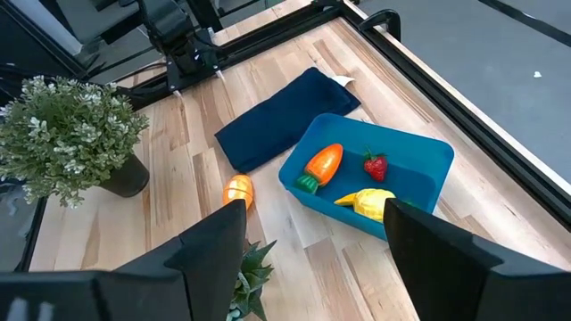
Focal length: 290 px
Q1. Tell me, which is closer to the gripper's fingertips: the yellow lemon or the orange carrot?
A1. the yellow lemon

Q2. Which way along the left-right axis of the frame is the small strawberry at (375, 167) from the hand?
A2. right

